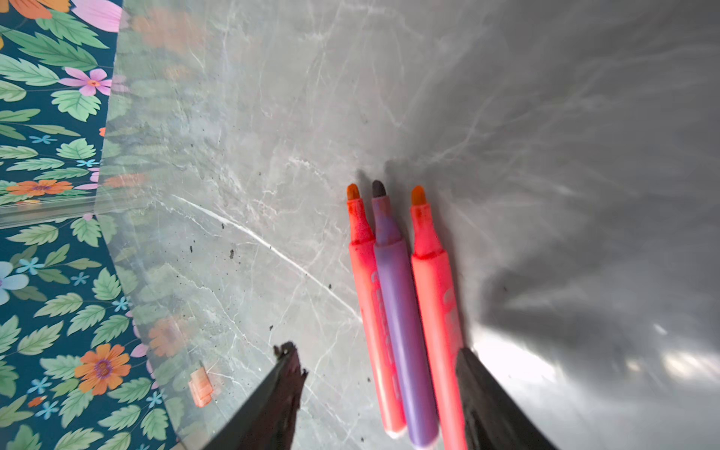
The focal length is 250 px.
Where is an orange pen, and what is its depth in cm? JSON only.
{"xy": [431, 261], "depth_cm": 10.1}
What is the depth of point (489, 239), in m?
0.098
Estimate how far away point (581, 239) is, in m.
0.082
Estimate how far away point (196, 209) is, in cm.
25.9
